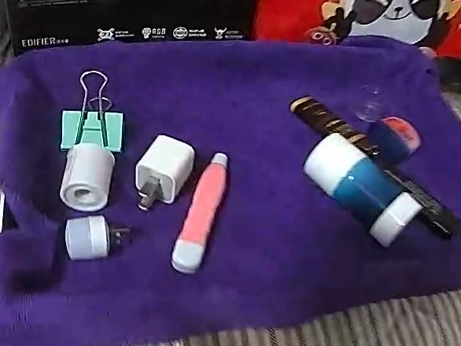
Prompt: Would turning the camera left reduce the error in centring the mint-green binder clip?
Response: yes

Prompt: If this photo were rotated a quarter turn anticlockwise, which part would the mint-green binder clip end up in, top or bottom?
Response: bottom

